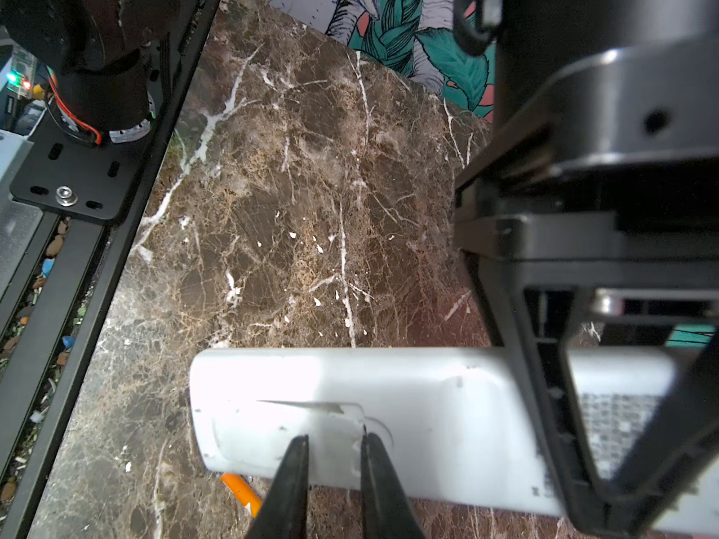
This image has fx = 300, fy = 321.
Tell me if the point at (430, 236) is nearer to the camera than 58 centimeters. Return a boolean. True
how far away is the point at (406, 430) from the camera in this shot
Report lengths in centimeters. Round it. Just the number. 10
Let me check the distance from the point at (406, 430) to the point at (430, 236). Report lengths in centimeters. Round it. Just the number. 32
